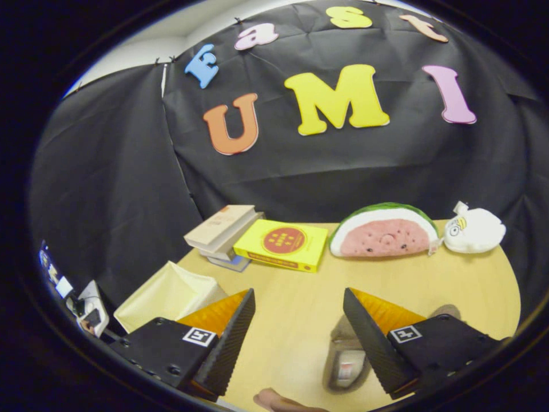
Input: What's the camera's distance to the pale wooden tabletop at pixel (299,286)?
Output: 0.416 meters
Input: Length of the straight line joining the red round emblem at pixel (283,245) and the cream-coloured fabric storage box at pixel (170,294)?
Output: 0.371 meters
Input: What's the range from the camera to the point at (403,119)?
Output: 0.467 meters
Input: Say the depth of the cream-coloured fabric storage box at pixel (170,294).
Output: 0.381 meters
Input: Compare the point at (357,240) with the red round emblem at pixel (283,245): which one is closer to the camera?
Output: the point at (357,240)
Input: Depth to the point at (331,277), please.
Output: 0.417 meters
